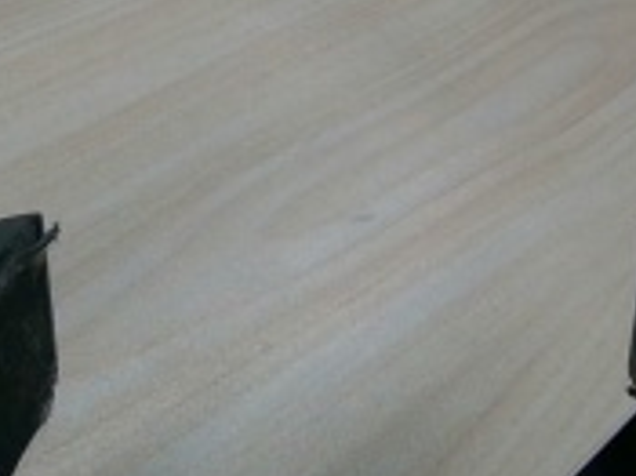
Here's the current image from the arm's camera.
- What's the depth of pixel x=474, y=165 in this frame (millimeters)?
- 167 mm
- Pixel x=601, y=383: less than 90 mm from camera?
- no
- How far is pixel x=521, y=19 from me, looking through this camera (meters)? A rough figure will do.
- 0.20 m
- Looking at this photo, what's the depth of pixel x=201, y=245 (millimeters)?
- 147 mm
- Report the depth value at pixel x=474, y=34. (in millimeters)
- 191 mm
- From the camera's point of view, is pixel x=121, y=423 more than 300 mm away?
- no
